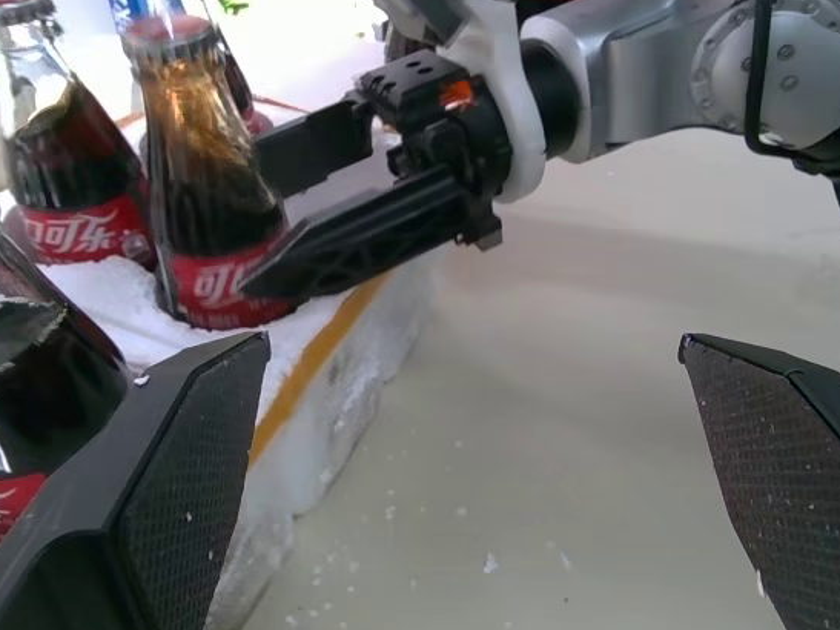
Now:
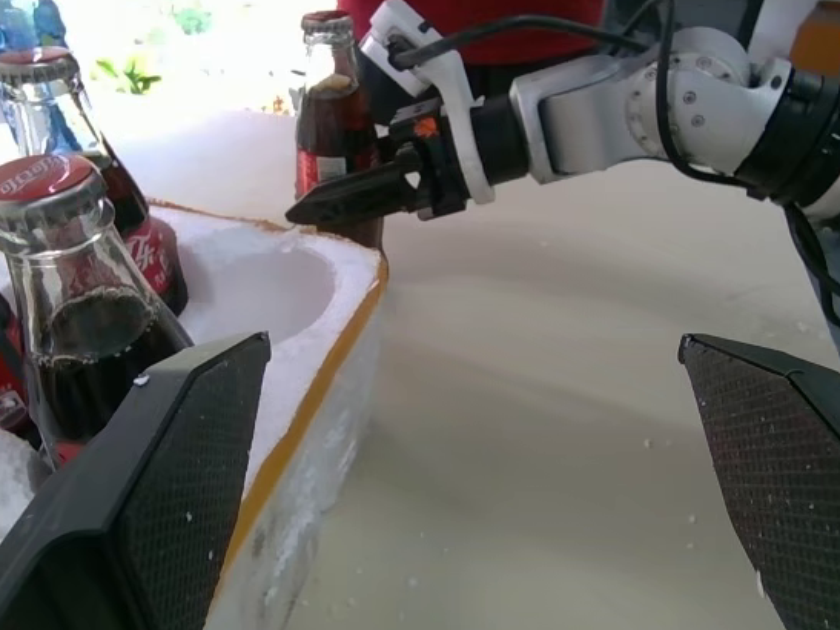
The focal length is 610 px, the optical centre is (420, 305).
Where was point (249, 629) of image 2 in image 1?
[319, 446]
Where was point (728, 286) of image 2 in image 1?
[793, 225]
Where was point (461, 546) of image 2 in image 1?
[503, 417]
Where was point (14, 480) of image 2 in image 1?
[145, 297]
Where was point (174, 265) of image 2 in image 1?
hidden
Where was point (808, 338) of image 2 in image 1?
out of view
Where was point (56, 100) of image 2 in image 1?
out of view
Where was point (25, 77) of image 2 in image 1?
out of view
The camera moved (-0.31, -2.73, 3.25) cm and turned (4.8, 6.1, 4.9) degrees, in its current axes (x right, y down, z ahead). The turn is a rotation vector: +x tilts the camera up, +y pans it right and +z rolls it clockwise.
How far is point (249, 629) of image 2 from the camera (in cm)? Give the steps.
In image 1: (319, 446)
Lens distortion: small
Without the rotation = (319, 446) rotated by (-4.8, -6.1, -4.9) degrees = (263, 516)
Shift in y = 516 - 629 = -113 px
Pixels from centre = 516 - 305 = 211 px
Depth = (focal length × move down - pixels from centre × move ahead) / shift = (610 × (-2.73) - 211 × 3.25) / (-113) = (-1665.3 - 685.75) / (-113) = -2351.05 / (-113) = 20.8 cm
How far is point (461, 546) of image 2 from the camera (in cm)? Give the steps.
In image 1: (503, 417)
Lens distortion: small
Without the rotation = (503, 417) rotated by (-4.8, -6.1, -4.9) degrees = (450, 465)
Shift in y = 465 - 546 = -81 px
Pixels from centre = 465 - 305 = 160 px
Depth = (focal length × move down - pixels from centre × move ahead) / shift = (610 × (-2.73) - 160 × 3.25) / (-81) = (-1665.3 - 520) / (-81) = -2185.3 / (-81) = 27.0 cm
